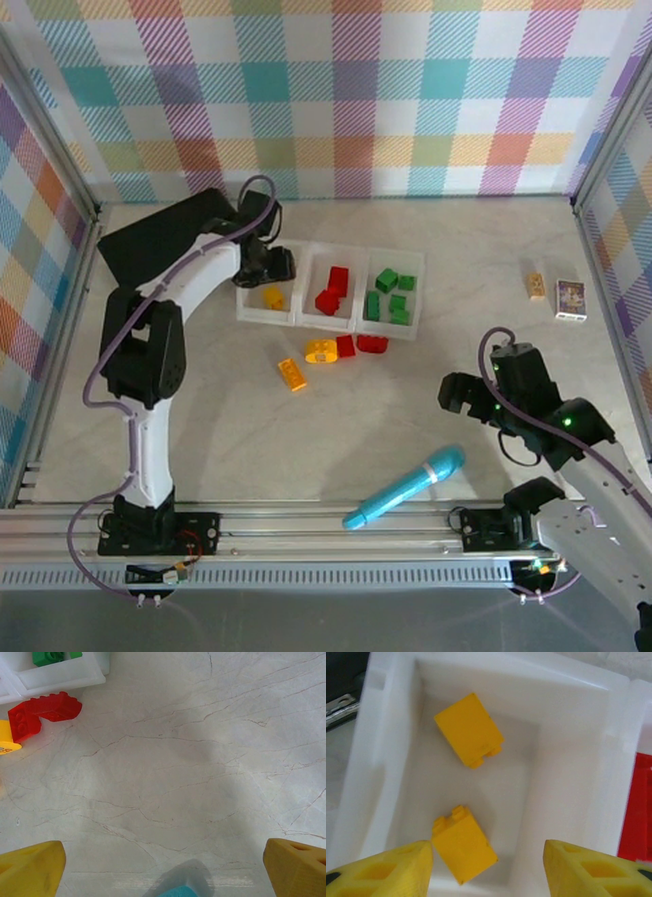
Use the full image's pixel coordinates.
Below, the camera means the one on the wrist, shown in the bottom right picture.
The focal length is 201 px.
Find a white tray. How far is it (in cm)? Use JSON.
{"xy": [570, 779], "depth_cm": 11.7}
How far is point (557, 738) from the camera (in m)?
0.142
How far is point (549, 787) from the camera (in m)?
0.140
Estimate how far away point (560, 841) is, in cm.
8.5
